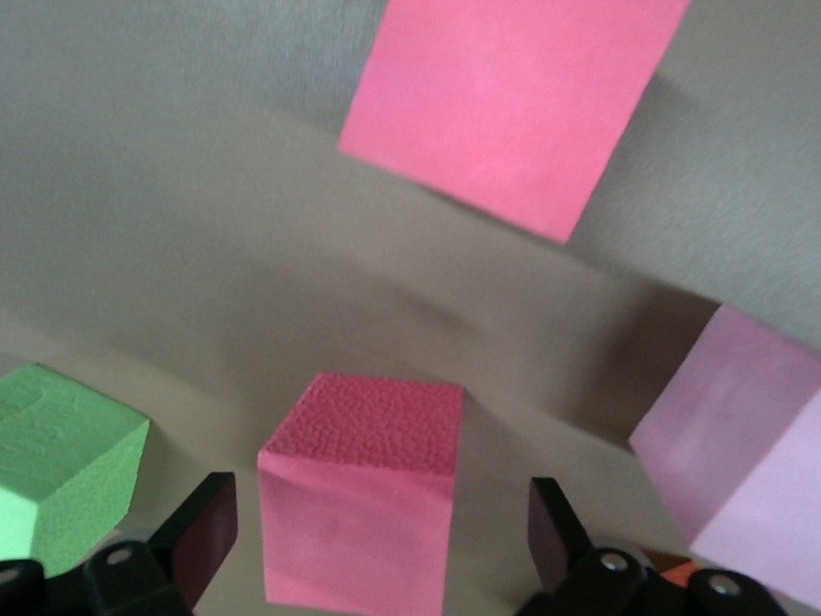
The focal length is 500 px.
hand-frame displacement to the pink block at (357,467): 0.3 inches left, 0.7 inches up, 0.7 inches back
